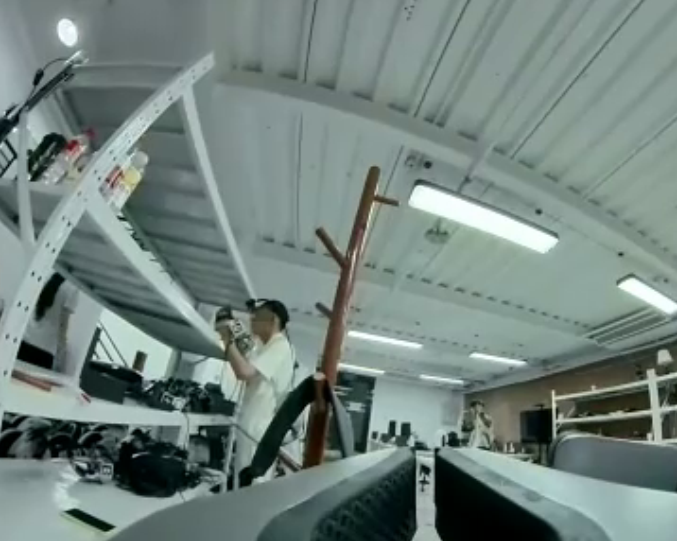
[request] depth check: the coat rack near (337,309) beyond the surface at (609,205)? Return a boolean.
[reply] false
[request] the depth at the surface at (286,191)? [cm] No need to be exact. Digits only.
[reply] 265
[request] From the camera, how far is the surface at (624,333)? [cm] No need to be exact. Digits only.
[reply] 273
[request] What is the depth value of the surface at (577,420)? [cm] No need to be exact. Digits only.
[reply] 315
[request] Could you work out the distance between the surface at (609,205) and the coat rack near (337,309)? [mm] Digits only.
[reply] 2490
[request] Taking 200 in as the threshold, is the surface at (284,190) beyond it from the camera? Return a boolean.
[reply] false
